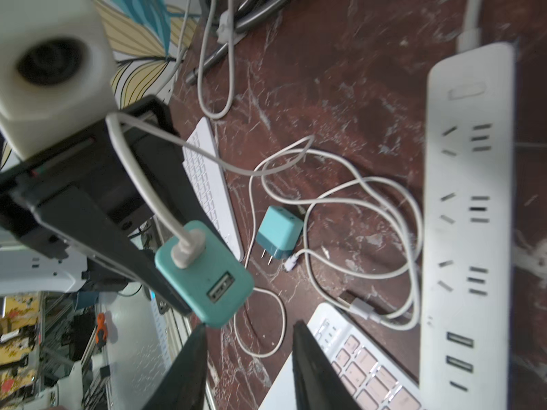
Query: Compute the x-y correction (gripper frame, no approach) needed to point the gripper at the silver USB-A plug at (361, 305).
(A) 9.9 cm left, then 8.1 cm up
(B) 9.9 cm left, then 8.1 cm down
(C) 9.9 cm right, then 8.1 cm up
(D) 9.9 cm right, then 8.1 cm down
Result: D
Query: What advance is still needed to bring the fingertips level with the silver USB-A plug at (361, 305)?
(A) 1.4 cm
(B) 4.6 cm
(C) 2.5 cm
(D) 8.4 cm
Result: D
